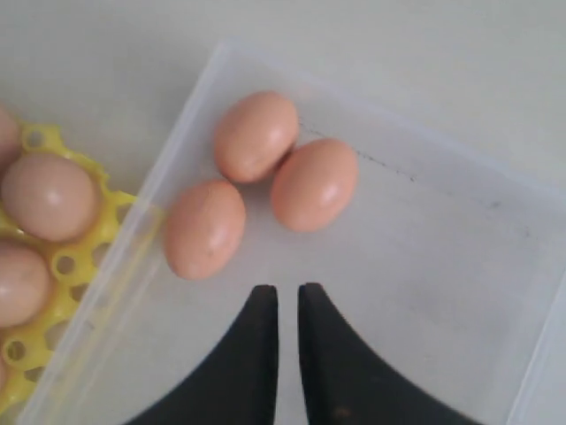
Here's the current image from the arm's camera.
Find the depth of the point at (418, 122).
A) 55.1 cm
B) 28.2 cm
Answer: B
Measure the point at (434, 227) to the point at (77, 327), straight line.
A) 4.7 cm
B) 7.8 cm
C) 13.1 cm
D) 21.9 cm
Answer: D
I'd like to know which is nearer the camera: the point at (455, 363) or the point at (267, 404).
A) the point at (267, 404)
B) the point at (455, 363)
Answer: A
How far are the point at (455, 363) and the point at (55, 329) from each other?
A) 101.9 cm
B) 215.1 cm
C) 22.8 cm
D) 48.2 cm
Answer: C
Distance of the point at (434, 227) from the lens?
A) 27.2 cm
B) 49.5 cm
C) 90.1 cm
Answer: A
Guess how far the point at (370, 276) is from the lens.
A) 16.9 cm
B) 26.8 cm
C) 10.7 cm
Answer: B
